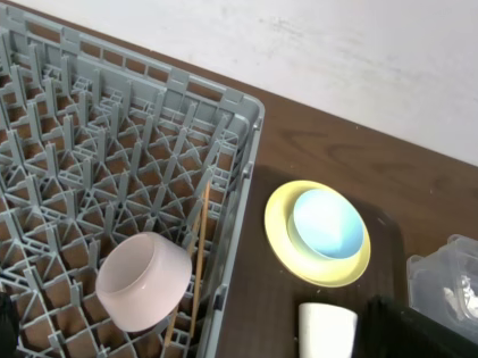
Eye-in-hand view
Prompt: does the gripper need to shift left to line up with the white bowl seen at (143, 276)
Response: yes

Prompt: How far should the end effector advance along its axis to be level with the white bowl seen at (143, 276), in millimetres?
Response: Roughly 241 millimetres.

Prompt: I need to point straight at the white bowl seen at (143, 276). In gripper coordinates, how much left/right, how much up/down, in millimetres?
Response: Left 44 millimetres, down 191 millimetres.

